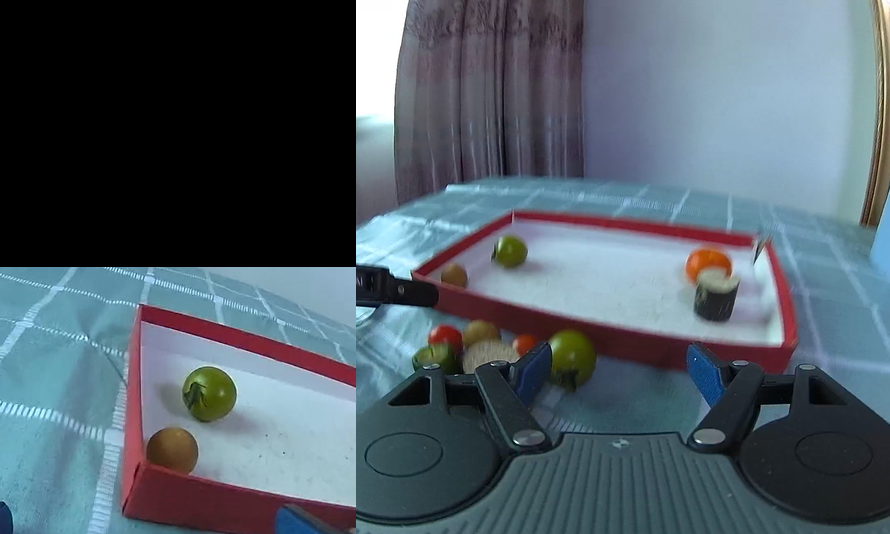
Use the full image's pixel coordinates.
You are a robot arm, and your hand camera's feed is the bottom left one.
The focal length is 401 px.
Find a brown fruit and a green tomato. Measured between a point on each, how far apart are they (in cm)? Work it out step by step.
Brown fruit: pixel (172, 449), depth ≈ 19.5 cm
Green tomato: pixel (209, 394), depth ≈ 24.7 cm
Gap across the image ≈ 4.0 cm
Depth gap = 24.7 - 19.5 = 5.2 cm
Distance = √(gap across the image² + depth gap²) = √(4.0² + 5.2²) = 6.6 cm
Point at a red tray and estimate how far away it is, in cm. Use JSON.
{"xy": [209, 503], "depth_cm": 17.2}
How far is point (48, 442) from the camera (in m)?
0.206
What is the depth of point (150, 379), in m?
0.287
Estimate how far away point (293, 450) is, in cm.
26.5
